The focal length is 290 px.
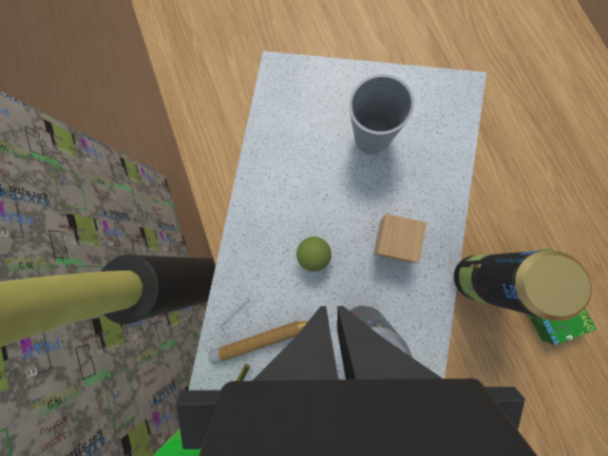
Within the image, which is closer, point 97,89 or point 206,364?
point 206,364

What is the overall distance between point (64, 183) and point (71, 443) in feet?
1.676

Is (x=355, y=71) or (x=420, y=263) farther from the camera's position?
(x=355, y=71)

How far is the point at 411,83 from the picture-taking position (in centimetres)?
39.1

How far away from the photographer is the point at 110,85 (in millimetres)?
1233

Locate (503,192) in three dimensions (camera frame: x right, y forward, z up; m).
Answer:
(0.245, 0.361, 0.044)

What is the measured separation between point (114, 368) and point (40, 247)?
27.9 cm

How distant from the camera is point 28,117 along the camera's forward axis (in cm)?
63.4

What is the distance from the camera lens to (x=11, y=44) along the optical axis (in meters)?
1.322

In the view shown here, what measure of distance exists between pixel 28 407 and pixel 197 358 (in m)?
0.297

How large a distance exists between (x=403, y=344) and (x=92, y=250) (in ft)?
2.331

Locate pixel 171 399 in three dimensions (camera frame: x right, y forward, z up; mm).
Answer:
(-329, 731, -426)

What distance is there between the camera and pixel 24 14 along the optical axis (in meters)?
1.335

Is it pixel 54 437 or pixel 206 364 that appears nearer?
pixel 206 364

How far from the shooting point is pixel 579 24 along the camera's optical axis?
0.375 m

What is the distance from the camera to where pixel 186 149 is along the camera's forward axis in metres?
0.419

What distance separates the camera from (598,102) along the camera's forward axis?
0.361 meters

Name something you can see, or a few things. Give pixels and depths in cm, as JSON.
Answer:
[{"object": "cup", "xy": [379, 111], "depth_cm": 36.6}, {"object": "marker", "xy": [256, 342], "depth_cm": 35.7}, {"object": "can", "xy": [526, 282], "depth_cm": 22.3}, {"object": "hex key", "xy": [229, 316], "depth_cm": 37.8}, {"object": "cube", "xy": [400, 238], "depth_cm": 32.5}, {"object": "ball", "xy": [313, 254], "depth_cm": 33.6}]
